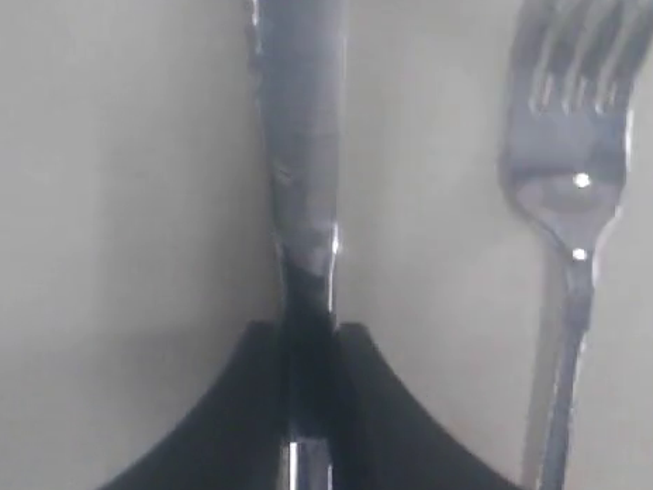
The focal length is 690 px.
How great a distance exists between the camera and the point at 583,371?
0.133 m

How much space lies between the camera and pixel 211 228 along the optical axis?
0.112 metres

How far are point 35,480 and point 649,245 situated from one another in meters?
0.114

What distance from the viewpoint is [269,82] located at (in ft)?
0.357

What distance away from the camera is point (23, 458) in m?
0.116

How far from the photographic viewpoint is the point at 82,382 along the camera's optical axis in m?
0.114

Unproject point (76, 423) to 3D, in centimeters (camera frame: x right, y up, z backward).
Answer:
(-4.1, -2.9, -11.6)

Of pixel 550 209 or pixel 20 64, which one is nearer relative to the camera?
pixel 20 64

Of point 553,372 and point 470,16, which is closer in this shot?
point 470,16

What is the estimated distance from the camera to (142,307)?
113 mm

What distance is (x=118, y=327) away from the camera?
11.3cm

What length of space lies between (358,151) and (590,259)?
0.158 feet

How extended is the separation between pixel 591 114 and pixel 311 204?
0.051m

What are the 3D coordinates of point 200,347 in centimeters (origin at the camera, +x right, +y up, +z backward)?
(-2.1, -1.7, -11.6)

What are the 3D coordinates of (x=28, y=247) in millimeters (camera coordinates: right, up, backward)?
(-46, 0, -107)

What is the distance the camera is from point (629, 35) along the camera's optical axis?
0.119 metres

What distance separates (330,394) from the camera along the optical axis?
0.119m

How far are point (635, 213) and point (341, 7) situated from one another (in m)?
0.065

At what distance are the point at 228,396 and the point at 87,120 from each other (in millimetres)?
47

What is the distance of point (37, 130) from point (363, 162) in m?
0.051

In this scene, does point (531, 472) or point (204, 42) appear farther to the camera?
point (531, 472)
